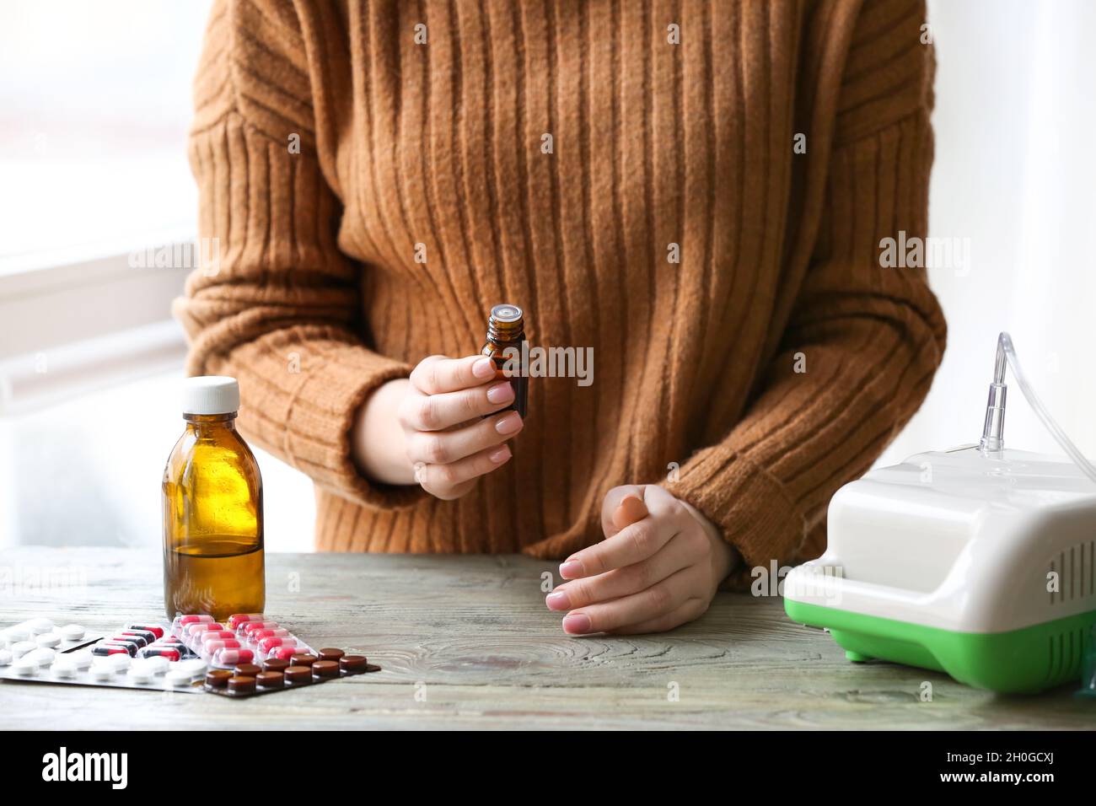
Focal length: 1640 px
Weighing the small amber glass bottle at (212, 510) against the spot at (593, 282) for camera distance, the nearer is the small amber glass bottle at (212, 510).
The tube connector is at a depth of 85 cm.
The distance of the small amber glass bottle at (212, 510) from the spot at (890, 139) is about 48 cm.
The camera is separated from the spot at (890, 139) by 102 cm.
